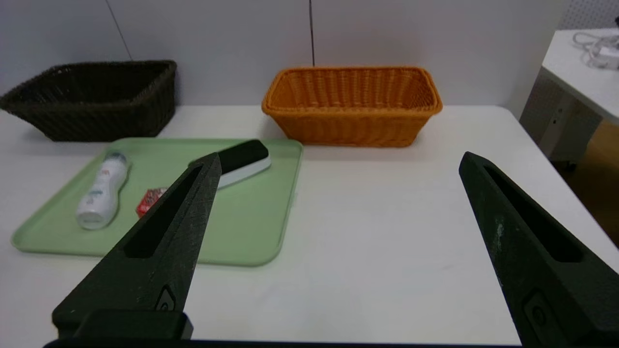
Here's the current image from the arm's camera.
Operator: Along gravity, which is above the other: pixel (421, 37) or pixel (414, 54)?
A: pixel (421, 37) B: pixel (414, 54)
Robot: A: pixel (421, 37)
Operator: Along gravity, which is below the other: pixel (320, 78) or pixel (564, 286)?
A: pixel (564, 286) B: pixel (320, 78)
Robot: B: pixel (320, 78)
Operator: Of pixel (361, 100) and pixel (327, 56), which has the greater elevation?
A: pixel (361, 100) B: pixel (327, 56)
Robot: B: pixel (327, 56)
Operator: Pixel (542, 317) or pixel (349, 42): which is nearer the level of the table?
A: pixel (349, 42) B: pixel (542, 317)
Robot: A: pixel (349, 42)
